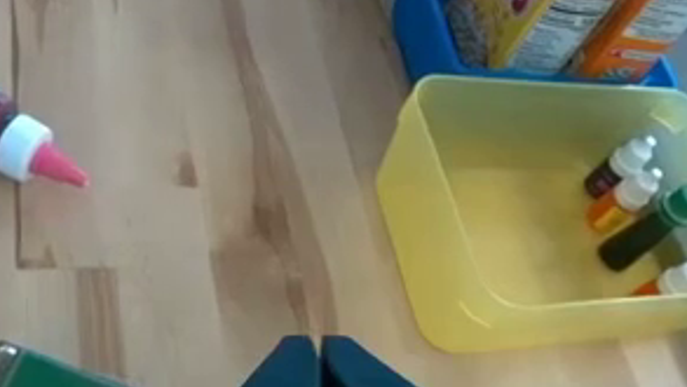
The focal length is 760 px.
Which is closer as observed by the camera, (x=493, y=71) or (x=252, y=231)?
(x=252, y=231)

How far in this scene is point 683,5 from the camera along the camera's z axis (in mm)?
418

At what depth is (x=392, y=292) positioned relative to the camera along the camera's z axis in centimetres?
38.3

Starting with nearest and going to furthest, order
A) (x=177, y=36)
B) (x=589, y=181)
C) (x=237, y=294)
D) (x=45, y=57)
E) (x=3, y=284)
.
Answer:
(x=3, y=284) < (x=237, y=294) < (x=45, y=57) < (x=177, y=36) < (x=589, y=181)

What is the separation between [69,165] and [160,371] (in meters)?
0.10

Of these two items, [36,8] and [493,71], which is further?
[493,71]

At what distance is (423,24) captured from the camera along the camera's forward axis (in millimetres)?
442

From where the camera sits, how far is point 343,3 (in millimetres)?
495

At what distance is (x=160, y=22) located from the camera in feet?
1.41

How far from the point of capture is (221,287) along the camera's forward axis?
1.146ft

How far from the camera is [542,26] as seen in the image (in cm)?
41.9

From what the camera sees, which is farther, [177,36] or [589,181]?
[589,181]

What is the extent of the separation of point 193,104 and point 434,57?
13.4 cm

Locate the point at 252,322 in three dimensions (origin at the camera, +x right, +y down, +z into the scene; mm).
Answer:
(-42, 59, 345)

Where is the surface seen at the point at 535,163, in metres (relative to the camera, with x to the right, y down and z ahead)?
(0.111, -0.017, 0.464)

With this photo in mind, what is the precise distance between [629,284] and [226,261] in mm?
231

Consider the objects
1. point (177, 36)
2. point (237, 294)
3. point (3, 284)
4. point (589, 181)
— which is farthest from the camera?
point (589, 181)

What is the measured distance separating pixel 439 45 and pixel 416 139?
0.262 ft

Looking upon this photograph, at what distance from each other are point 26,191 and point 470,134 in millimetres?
229

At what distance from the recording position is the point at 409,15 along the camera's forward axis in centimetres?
46.1

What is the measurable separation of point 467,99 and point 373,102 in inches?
2.89

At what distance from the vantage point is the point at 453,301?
1.124 ft

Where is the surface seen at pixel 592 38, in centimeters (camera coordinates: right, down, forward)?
(13.4, -8.4, 44.1)
